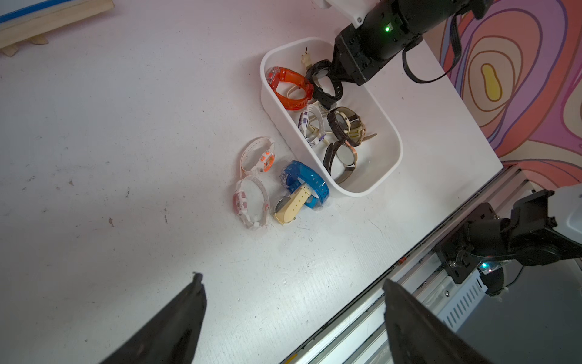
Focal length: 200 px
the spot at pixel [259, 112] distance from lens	0.343 m
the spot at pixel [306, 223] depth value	0.315 m
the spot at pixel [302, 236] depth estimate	0.307 m
